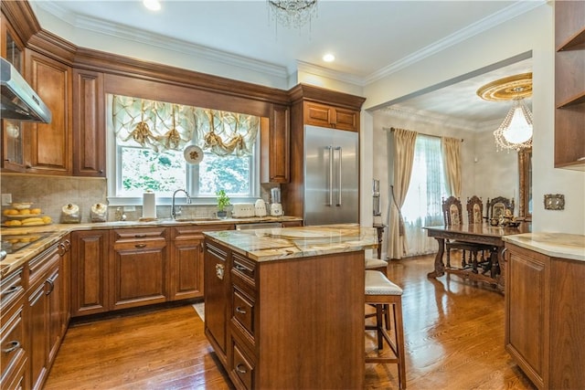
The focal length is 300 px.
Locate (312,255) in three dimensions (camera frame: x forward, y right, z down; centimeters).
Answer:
(153, 10, 31)

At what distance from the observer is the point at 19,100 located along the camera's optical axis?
5.12 ft

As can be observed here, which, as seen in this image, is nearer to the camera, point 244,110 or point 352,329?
point 352,329

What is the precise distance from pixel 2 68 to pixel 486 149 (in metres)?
7.85

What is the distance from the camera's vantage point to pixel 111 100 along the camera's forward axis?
10.9 feet

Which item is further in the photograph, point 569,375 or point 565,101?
point 565,101

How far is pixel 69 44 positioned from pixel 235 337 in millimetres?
3006

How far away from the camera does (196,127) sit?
12.5ft

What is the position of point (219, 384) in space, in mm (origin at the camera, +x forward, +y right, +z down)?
(1888, -464, 1209)

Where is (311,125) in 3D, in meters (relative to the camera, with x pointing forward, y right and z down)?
(3.97, 0.25, -0.93)

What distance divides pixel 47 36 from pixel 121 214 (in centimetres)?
179

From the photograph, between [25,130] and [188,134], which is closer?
[25,130]

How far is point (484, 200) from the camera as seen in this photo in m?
6.77

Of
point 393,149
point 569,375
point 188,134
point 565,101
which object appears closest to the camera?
point 569,375

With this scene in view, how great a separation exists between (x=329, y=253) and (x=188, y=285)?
2192mm

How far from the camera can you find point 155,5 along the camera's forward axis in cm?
269

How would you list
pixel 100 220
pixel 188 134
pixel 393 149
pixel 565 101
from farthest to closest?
pixel 393 149 > pixel 188 134 > pixel 100 220 > pixel 565 101

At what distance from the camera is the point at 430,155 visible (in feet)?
20.0

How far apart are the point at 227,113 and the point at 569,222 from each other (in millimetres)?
3661

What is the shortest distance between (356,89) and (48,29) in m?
3.57

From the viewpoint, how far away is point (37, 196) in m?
2.94

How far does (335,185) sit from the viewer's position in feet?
13.5

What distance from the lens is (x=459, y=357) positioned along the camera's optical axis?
219 centimetres
